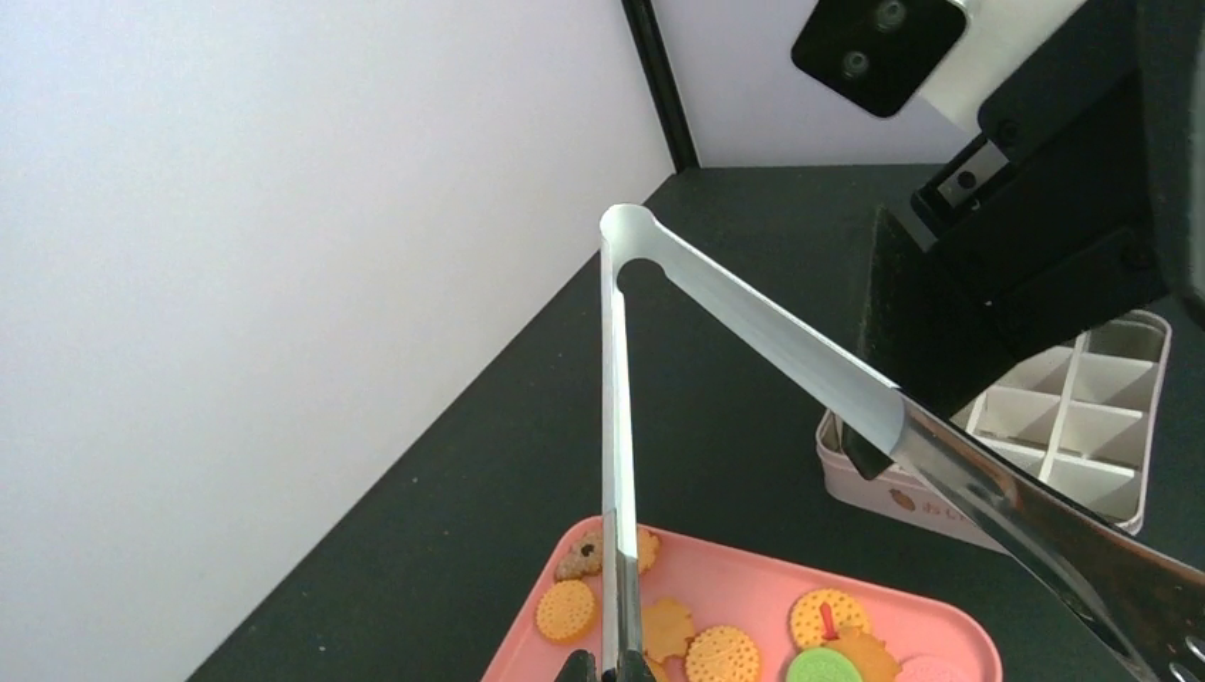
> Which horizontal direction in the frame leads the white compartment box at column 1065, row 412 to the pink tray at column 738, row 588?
left
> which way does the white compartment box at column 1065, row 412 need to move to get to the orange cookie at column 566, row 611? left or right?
left
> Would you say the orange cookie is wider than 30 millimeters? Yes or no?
yes
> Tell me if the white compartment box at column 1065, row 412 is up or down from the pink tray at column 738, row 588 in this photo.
up
